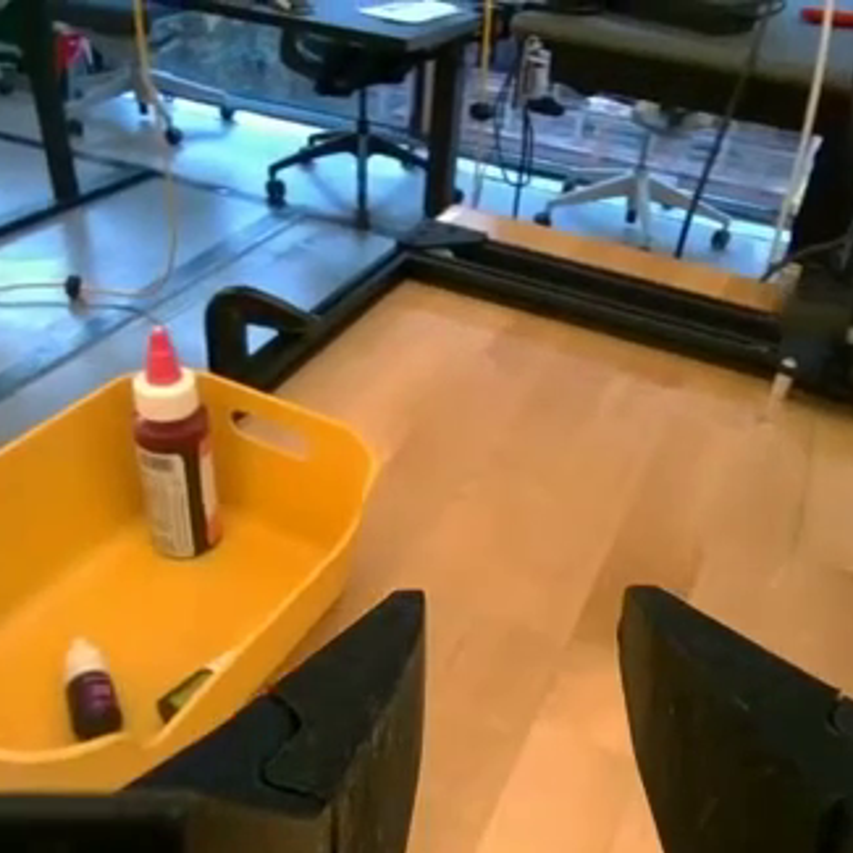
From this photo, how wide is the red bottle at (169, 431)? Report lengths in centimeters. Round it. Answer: Best guess: 3 cm.
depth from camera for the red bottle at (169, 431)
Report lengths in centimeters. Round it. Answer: The depth is 39 cm.
